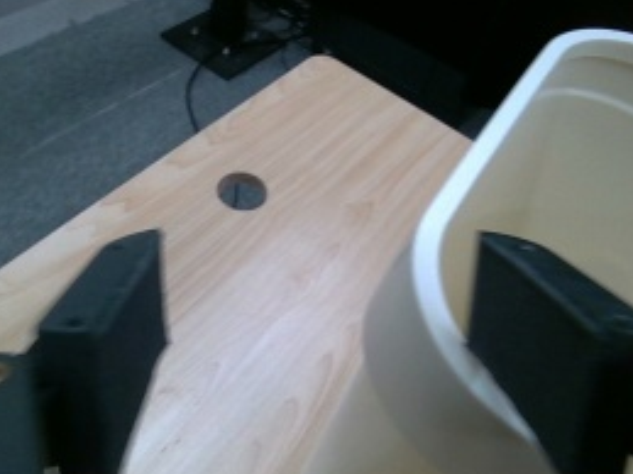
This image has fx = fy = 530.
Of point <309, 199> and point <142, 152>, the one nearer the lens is point <309, 199>.
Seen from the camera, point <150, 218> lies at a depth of 471 mm.
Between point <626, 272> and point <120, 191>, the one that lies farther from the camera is point <120, 191>.
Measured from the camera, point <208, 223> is 481 mm away.
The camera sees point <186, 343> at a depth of 409 mm.
